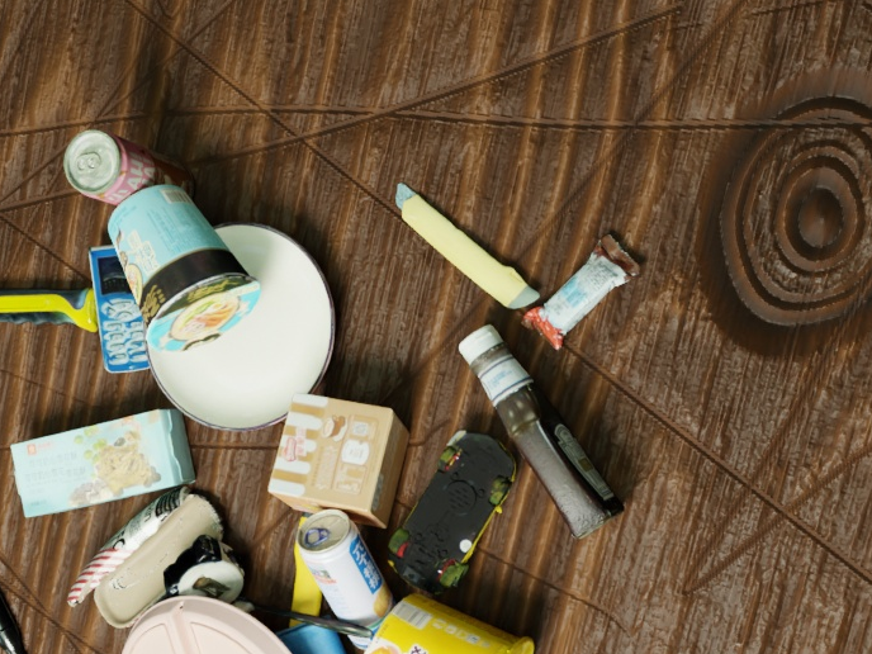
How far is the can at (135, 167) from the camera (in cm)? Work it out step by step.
Endpoints: (68, 144), (192, 189)
Actual span ≈ 12.0 cm
Span in the image = √((192 - 68)² + (189 - 144)²) = 132 px
Focal length ≈ 1160 px
Distance from the camera = focal length × actual span / span in the image = 1160 × 12.0 / 132 = 105.5 cm
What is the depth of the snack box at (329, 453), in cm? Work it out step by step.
Endpoints: (277, 445), (401, 472)
Actual span ≈ 11.2 cm
Span in the image = √((401 - 277)² + (472 - 445)²) = 127 px
Distance from the camera = focal length × actual span / span in the image = 1160 × 11.2 / 127 = 102.3 cm
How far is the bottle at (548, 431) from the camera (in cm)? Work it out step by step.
Endpoints: (466, 336), (601, 524)
Actual span ≈ 19.6 cm
Span in the image = √((601 - 466)² + (524 - 336)²) = 231 px
Distance from the camera = focal length × actual span / span in the image = 1160 × 19.6 / 231 = 98.4 cm
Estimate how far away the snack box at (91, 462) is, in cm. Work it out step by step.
Endpoints: (14, 482), (187, 444)
Actual span ≈ 17.3 cm
Span in the image = √((187 - 14)² + (482 - 444)²) = 177 px
Distance from the camera = focal length × actual span / span in the image = 1160 × 17.3 / 177 = 113.4 cm
